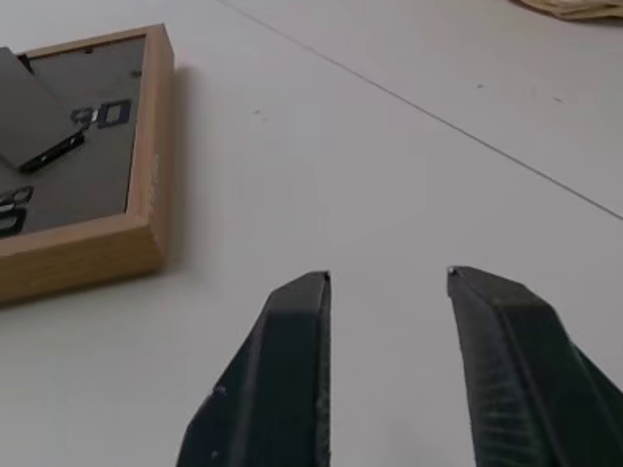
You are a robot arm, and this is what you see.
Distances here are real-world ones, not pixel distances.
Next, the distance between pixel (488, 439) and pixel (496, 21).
299mm
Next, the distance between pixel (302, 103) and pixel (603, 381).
252mm
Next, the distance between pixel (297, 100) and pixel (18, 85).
132mm
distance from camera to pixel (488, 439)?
76mm
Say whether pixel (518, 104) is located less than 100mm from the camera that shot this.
no
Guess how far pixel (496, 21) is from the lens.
328mm
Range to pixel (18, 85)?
296mm
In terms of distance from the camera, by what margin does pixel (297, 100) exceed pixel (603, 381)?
238mm
